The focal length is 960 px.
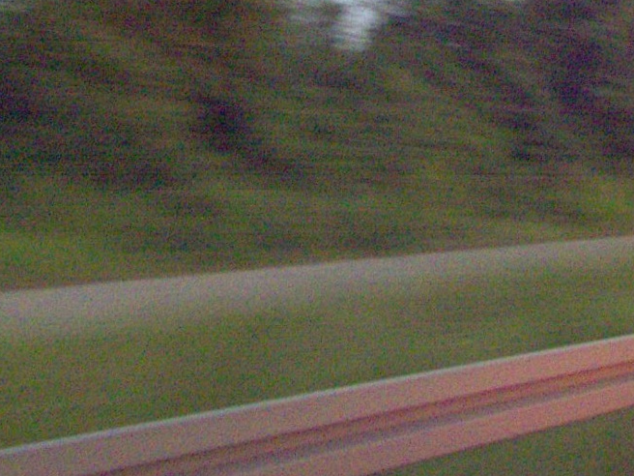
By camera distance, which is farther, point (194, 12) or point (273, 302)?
point (194, 12)

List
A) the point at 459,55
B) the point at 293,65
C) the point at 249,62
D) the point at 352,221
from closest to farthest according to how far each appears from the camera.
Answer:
the point at 352,221 < the point at 249,62 < the point at 293,65 < the point at 459,55

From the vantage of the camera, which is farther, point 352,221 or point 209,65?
point 209,65

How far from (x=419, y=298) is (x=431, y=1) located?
41.3 feet

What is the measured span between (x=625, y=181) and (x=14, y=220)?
11.5m

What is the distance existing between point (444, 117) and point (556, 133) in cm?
314

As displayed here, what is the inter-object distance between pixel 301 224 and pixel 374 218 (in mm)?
1230

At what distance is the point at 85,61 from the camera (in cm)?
1307

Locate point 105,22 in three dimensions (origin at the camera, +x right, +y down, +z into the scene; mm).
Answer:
(-2976, -2950, 13847)

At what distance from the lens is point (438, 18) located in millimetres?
19147

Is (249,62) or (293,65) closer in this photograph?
(249,62)

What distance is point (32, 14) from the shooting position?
1381cm

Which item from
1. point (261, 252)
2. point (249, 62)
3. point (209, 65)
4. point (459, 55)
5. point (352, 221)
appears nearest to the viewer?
point (261, 252)

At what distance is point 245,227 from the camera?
12.1 metres

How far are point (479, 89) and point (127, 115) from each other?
779 cm

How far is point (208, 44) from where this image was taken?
14392 mm

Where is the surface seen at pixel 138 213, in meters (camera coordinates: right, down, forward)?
(-2.11, -0.29, 11.90)

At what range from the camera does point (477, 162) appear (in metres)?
16.5

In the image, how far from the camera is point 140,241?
38.3ft

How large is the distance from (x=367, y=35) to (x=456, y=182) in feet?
16.2

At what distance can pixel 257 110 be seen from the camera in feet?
53.9

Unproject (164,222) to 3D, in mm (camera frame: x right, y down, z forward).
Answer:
(-1805, -192, 11852)

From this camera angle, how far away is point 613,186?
1660 cm
